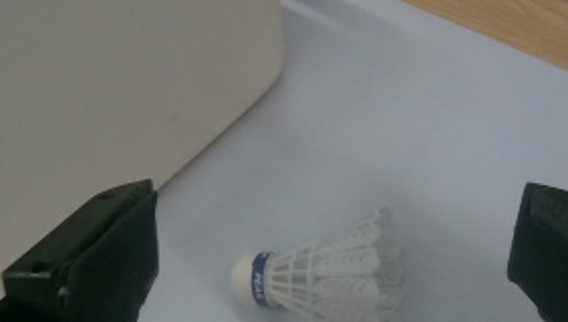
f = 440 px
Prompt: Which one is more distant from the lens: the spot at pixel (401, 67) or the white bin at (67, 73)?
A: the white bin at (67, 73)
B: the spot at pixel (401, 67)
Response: B: the spot at pixel (401, 67)

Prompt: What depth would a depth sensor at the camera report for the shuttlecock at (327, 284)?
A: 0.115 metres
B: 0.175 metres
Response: B: 0.175 metres

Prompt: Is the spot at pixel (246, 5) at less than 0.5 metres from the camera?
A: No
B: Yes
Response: B: Yes

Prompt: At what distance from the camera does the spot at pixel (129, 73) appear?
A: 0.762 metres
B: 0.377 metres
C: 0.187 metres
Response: C: 0.187 metres

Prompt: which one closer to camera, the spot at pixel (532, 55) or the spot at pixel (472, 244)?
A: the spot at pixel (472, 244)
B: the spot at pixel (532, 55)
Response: A: the spot at pixel (472, 244)

